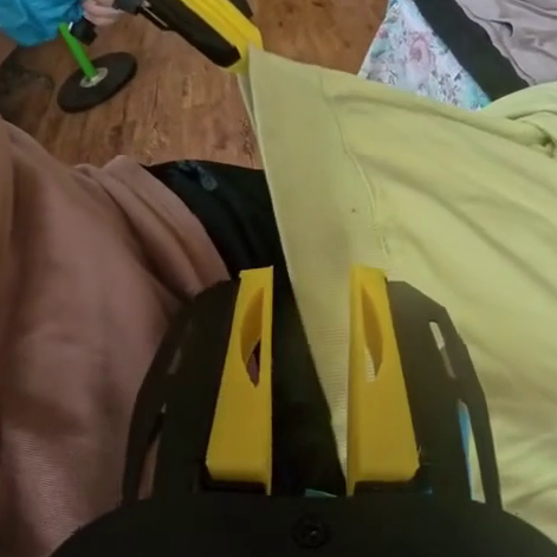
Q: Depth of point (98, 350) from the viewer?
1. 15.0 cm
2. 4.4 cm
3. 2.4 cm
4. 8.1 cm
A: 1
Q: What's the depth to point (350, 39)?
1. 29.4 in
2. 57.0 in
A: 2
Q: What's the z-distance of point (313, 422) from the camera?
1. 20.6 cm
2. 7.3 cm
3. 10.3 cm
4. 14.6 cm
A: 1
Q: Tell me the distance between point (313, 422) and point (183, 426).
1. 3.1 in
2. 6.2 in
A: 2
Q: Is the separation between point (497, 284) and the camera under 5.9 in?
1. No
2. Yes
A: 1
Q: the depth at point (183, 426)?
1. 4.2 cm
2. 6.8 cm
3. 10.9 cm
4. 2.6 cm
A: 2
